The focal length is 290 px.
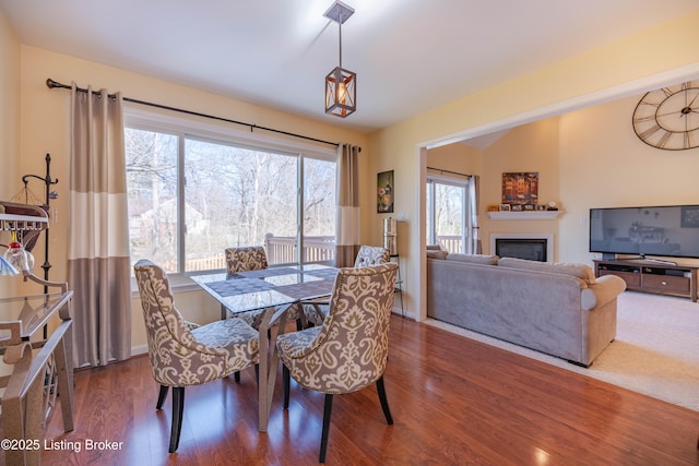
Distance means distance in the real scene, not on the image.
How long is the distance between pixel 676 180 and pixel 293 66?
6.24 metres

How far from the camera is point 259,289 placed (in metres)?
2.17

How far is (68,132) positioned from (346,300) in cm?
284

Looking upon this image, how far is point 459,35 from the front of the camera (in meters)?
2.19

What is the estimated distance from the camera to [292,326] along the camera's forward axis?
359 cm

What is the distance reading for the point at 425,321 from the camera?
12.3 ft

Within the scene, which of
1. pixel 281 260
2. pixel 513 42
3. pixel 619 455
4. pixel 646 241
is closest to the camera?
pixel 619 455

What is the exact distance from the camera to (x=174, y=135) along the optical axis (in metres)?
3.05

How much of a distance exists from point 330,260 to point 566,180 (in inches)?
206

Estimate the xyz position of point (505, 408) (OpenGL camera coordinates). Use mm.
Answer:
(1040, -1175, -1947)

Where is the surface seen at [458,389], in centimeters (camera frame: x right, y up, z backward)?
(82, -117, -219)

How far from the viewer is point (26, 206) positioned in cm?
156

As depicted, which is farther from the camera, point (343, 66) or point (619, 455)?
point (343, 66)

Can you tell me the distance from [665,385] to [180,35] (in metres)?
4.51

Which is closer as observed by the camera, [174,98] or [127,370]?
[127,370]

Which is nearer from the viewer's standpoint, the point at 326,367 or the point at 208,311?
the point at 326,367

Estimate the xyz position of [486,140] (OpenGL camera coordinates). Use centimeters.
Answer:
(283, 191, -601)

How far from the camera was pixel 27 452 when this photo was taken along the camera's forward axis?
102cm

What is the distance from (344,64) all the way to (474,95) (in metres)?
1.49

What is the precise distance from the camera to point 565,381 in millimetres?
2279

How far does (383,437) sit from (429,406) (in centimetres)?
45

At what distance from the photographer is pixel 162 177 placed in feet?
9.86

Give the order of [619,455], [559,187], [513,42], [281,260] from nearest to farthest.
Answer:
[619,455], [513,42], [281,260], [559,187]
